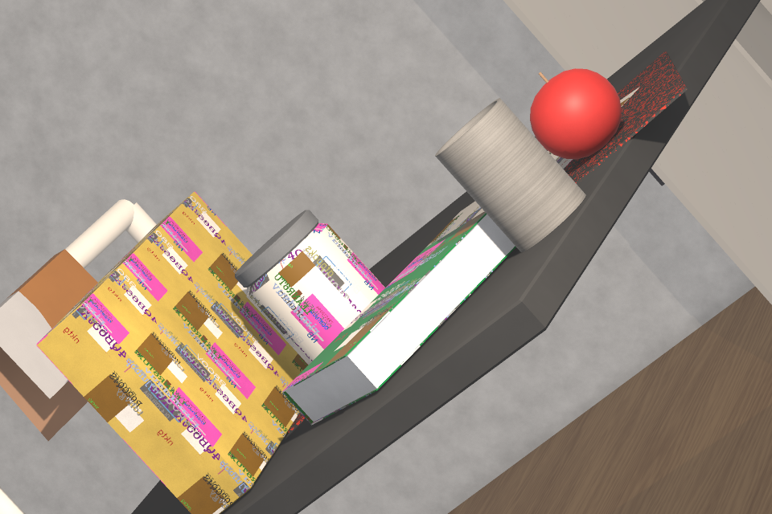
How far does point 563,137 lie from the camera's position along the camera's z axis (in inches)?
78.43

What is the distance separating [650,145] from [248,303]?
0.37 m

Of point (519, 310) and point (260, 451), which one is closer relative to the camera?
point (519, 310)

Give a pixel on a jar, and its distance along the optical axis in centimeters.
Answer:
(308, 284), 200.2 centimeters

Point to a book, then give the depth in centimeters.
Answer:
(399, 319), 185.6 centimeters

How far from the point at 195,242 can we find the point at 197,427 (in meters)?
0.26

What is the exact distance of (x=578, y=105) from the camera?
1.98 metres

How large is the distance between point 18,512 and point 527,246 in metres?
0.50

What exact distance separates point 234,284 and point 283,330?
101 mm

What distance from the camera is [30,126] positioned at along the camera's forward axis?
553.0 cm

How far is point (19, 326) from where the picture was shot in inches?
84.61

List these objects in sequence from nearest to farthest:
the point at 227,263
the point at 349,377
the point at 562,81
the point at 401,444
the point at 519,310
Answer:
the point at 519,310 → the point at 349,377 → the point at 562,81 → the point at 227,263 → the point at 401,444

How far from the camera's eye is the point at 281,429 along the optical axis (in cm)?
200.1

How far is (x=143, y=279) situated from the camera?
1.98 metres

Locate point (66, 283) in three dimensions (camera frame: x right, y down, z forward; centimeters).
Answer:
(-28.2, 2.4, 220.9)

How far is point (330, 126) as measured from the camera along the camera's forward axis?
5.33m

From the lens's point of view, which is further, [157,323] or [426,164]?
[426,164]

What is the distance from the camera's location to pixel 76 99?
547.4 centimetres

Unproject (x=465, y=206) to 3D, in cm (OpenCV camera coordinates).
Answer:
(7.7, -4.9, 242.7)
